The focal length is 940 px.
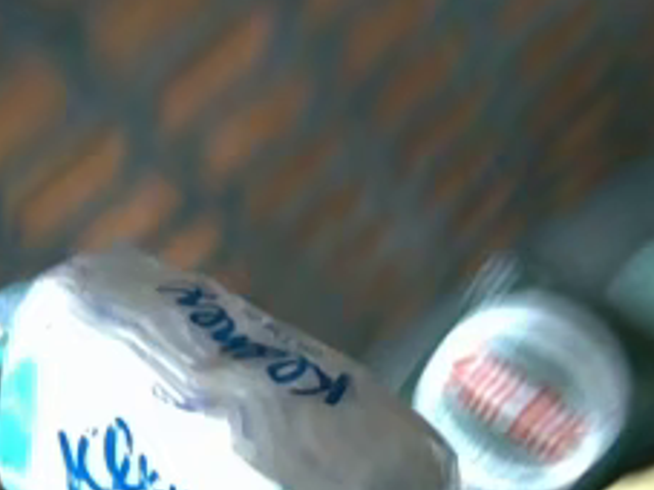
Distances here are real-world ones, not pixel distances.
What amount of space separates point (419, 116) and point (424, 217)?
0.042 m

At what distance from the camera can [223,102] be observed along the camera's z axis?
0.195 m

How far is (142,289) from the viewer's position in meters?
0.097

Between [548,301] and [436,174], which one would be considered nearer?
[436,174]

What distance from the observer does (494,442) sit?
27.9 centimetres

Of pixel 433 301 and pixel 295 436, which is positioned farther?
pixel 433 301

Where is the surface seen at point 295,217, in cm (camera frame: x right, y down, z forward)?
(-0.9, -0.7, 23.7)

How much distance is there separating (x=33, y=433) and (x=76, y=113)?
0.304 ft

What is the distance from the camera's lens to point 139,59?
0.573 feet

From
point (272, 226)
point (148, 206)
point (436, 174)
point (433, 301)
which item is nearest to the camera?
point (148, 206)

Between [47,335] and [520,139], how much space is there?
195 millimetres

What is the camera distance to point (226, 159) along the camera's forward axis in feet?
0.685

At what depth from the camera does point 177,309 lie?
0.096 metres

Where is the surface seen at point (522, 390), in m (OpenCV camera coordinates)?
(0.058, 0.044, 0.282)

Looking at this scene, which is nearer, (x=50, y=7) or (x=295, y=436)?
(x=295, y=436)

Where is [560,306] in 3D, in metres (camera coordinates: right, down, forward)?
(0.074, 0.020, 0.306)

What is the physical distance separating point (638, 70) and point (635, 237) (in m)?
0.061

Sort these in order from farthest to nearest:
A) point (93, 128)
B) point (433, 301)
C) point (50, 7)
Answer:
point (433, 301), point (93, 128), point (50, 7)

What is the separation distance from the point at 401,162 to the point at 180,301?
0.153 m

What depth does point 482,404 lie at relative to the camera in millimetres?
284

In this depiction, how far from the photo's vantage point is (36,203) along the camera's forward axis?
18.6cm

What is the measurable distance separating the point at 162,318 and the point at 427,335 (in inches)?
8.44

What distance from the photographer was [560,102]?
26.4cm
